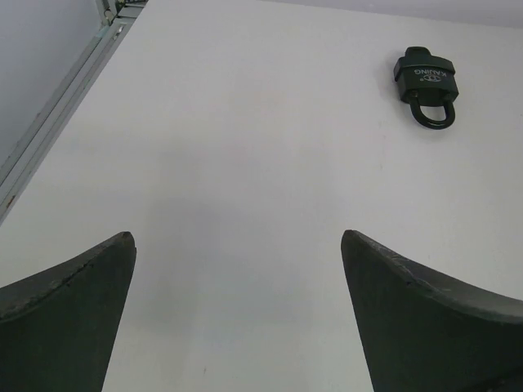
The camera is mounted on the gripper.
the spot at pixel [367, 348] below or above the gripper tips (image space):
below
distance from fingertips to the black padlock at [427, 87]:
292 millimetres
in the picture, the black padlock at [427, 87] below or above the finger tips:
above
